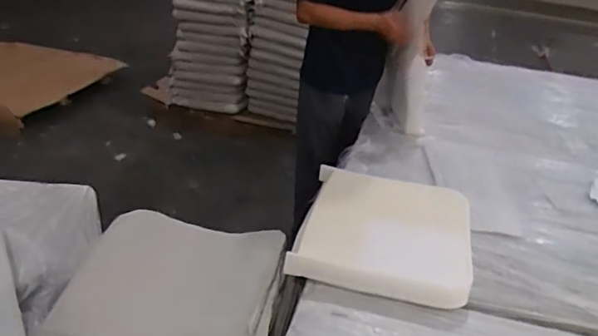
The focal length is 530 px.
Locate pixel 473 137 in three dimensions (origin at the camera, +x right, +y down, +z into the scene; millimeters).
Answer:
(694, -120, 2100)

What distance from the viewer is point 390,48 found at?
1.898m

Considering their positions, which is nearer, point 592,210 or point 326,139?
point 592,210

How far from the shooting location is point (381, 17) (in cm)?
177.9

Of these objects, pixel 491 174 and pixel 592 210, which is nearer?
pixel 592 210

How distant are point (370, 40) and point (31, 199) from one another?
1.316 m

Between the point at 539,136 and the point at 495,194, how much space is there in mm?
538

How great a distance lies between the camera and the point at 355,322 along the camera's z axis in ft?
3.706

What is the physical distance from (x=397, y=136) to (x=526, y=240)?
0.663 m

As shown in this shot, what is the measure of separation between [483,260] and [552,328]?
9.20 inches

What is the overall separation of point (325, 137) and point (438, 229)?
2.892 feet

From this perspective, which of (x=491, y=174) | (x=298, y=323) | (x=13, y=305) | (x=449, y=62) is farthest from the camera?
(x=449, y=62)

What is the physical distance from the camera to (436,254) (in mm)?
1250

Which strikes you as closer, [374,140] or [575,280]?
[575,280]

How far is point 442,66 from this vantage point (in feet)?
9.024

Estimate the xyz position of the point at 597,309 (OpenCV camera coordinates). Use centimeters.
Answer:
(68.7, 32.6, 121.7)

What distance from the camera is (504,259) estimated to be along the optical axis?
136.3cm

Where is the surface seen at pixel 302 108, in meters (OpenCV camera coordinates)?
(0.015, -0.242, 2.153)

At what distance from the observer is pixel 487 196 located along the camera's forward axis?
166.5 cm

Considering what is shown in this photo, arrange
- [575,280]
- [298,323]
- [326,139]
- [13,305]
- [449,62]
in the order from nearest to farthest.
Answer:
[298,323], [575,280], [13,305], [326,139], [449,62]

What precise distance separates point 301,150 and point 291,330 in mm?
1162

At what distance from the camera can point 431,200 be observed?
1.412m

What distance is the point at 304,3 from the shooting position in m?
1.815
